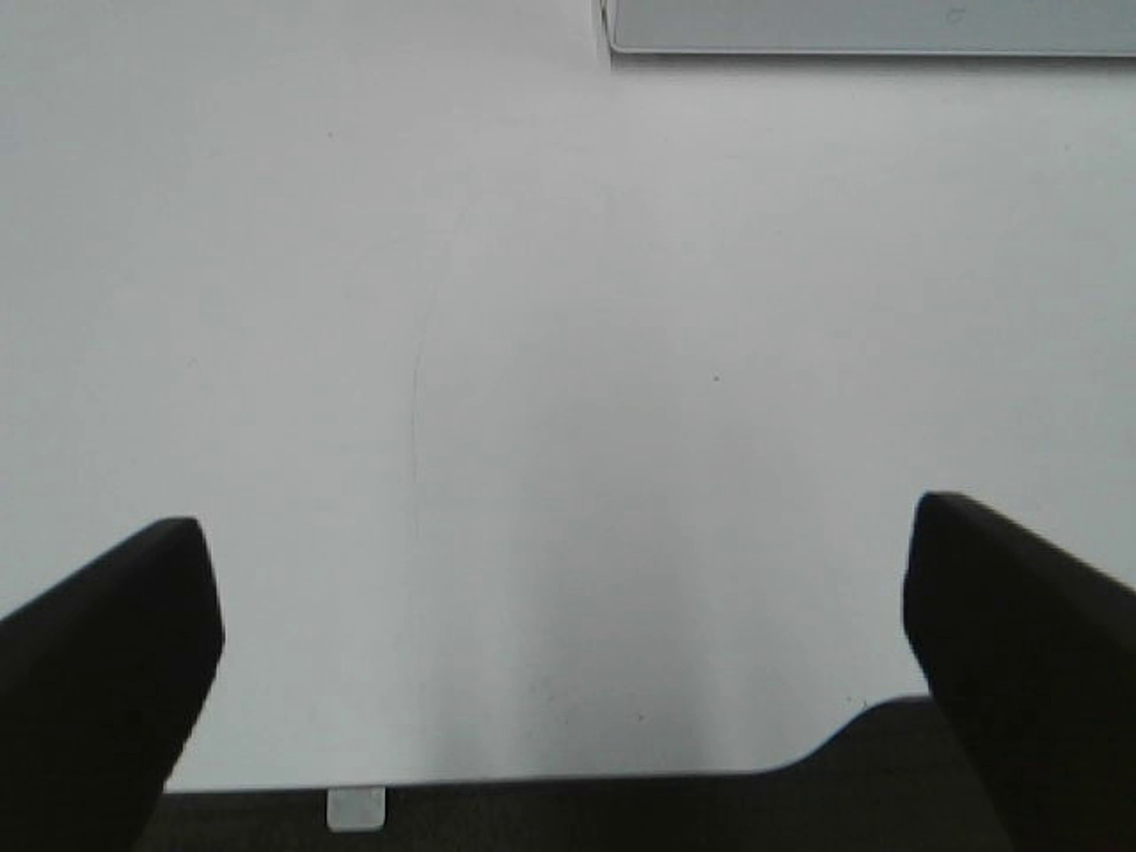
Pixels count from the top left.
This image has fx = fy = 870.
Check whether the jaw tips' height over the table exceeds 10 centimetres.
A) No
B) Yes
B
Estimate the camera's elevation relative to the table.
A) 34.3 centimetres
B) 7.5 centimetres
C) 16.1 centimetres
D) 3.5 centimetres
A
